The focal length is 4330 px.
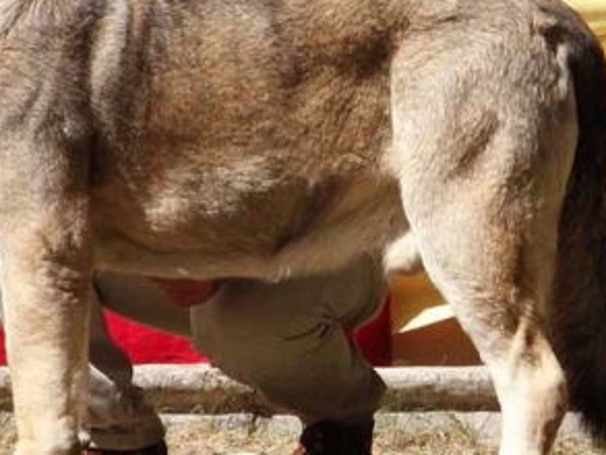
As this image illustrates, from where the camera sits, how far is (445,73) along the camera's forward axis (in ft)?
35.4

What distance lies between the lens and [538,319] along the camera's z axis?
10.9 metres

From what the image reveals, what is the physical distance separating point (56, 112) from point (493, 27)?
1.11 metres

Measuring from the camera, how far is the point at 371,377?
1273cm

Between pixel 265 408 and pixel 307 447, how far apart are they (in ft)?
6.03

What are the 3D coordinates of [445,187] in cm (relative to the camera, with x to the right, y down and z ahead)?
(36, -10, 1079)

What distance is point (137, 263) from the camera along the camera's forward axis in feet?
37.3

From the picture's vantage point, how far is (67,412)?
36.2 ft

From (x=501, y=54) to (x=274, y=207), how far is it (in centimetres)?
80

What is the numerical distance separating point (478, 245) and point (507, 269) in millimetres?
105

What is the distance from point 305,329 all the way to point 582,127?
1371mm

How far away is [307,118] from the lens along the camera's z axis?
11.1m

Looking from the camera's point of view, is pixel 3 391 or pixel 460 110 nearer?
pixel 460 110

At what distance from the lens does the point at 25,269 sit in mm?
10887

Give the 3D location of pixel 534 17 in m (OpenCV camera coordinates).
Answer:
(0.58, -0.53, 10.90)

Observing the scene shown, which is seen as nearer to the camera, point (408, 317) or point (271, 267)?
point (271, 267)

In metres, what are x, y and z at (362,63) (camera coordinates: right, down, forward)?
(0.15, -0.42, 11.01)

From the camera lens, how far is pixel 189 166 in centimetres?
1112

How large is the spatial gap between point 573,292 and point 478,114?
0.79 m

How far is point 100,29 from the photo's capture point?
11.0 metres
